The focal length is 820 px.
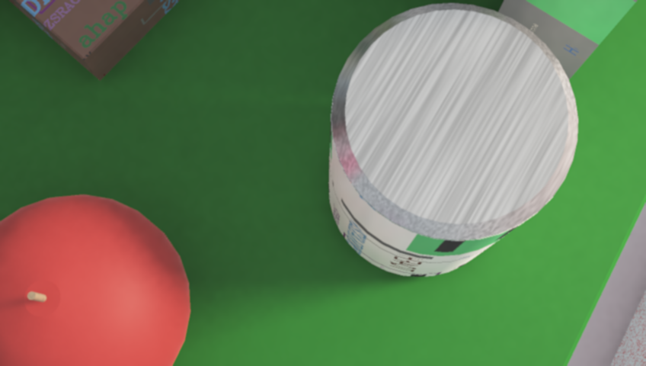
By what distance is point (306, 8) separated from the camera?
14.44 inches

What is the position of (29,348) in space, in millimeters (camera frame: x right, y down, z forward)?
(-94, 53, 262)

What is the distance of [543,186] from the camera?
0.236 metres

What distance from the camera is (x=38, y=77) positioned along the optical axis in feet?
1.180

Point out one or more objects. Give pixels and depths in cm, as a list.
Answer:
- can (446, 136): 24.0 cm

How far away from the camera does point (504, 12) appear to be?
306 mm

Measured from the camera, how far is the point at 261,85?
1.177 ft

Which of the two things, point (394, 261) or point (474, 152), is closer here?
point (474, 152)

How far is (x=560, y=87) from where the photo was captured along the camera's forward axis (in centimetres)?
24.3

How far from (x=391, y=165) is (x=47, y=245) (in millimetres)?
118

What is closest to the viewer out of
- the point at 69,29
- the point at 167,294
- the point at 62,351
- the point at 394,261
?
the point at 62,351

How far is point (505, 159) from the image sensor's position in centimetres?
23.8

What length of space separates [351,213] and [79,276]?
9.2cm

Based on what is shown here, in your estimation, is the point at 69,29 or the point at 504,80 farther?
the point at 69,29

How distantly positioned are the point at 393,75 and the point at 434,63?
13 millimetres

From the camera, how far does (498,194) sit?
9.28 inches

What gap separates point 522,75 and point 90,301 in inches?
6.06

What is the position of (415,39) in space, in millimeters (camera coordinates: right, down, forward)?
(28, -43, 246)
